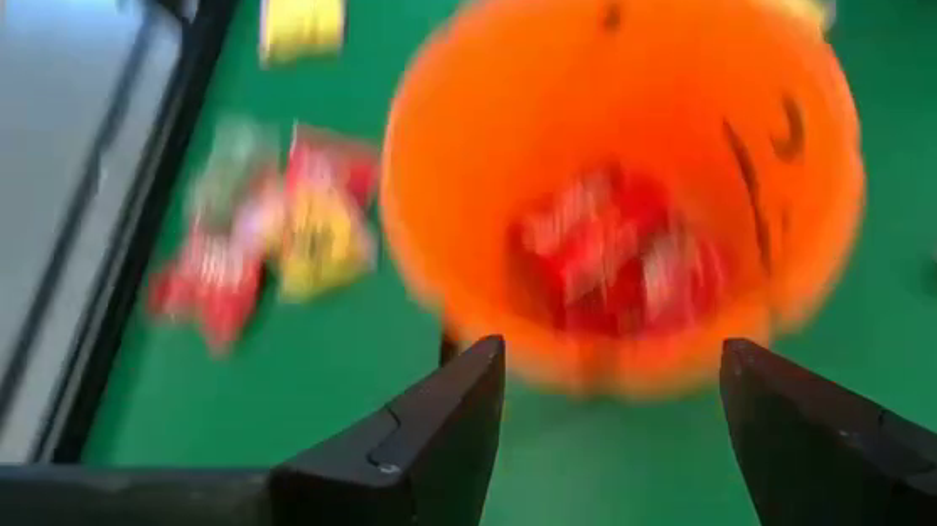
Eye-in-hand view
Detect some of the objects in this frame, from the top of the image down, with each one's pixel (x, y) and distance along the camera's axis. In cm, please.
1. green candy wrapper: [245, 152]; 39.8 cm
2. red candy wrapper: [319, 157]; 38.3 cm
3. yellow candy wrapper: [327, 243]; 34.4 cm
4. red candy wrapper: [685, 273]; 30.1 cm
5. red candy wrapper: [213, 282]; 35.4 cm

